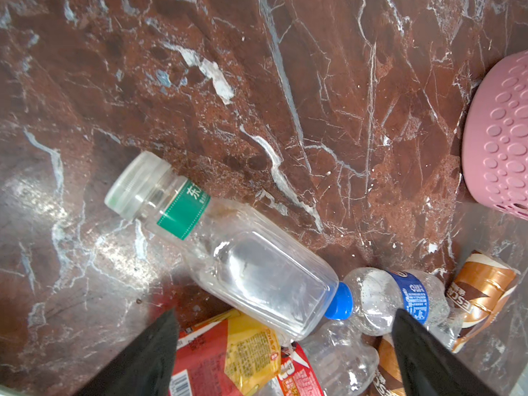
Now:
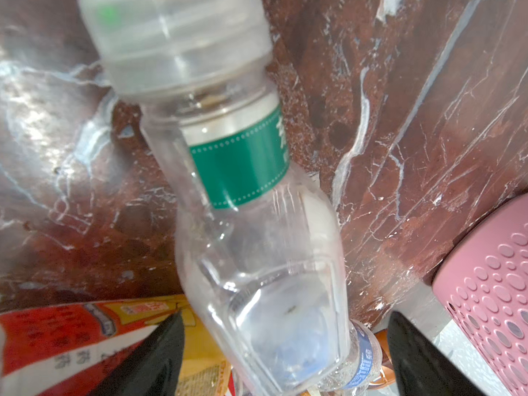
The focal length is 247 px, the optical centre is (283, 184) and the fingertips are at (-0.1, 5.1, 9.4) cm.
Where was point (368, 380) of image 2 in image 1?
[441, 312]
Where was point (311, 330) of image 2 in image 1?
[280, 273]
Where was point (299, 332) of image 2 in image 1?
[269, 277]
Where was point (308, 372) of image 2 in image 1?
[307, 302]
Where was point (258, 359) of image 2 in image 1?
[260, 304]
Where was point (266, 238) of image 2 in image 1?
[210, 237]
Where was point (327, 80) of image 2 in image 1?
[225, 146]
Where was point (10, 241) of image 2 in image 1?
[135, 313]
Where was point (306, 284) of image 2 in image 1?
[242, 247]
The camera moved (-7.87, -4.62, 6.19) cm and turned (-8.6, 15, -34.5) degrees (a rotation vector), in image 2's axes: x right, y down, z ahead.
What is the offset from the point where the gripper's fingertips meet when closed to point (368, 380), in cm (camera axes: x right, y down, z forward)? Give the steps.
Match in image 1: (441, 312)
Lens distortion: small
With the camera's turn undone = (441, 312) rotated by (8.6, -15, 34.5) degrees = (285, 300)
Shift in x = 285 − 368 = -83 px
Pixels from centre = 285 − 283 = 2 px
Depth = (focal length × move right − pixels from centre × move ahead) ÷ shift = (247 × (-7.87) − 2 × 6.19) ÷ (-83) = (-1943.89 − 12.38) ÷ (-83) = -1956.27 ÷ (-83) = 23.6 cm
Right of the camera ≈ 8.1 cm
Down from the camera ≈ 17.5 cm
From the fingertips = (right, down, depth) − fingertips = (8.1, 17.5, 23.6) − (-0.1, 5.1, 9.4) = (8.2, 12.4, 14.2) cm
If I closed now, would that point be between the fingertips? no
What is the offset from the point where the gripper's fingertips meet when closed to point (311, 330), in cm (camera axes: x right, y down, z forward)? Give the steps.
Match in image 1: (280, 273)
Lens distortion: small
With the camera's turn undone = (280, 273) rotated by (8.6, -15, 34.5) degrees = (178, 202)
Shift in x = 178 − 311 = -133 px
Pixels from centre = 178 − 283 = -105 px
Depth = (focal length × move right − pixels from centre × move ahead) ÷ shift = (247 × (-7.87) − (-105) × 6.19) ÷ (-133) = (-1943.89 − (-649.95)) ÷ (-133) = -1293.94 ÷ (-133) = 9.7 cm
Right of the camera ≈ 1.1 cm
Down from the camera ≈ 5.4 cm
From the fingertips = (right, down, depth) − fingertips = (1.1, 5.4, 9.7) − (-0.1, 5.1, 9.4) = (1.2, 0.3, 0.3) cm
If I closed now, would that point be between the fingertips? yes
